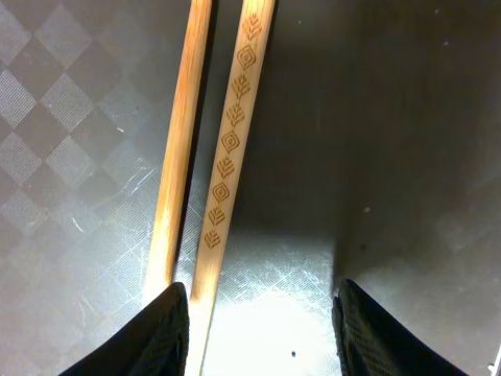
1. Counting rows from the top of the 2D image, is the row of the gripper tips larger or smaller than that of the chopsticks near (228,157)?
larger
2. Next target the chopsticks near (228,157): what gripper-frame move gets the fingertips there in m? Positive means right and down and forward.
-0.008, -0.038, 0.021
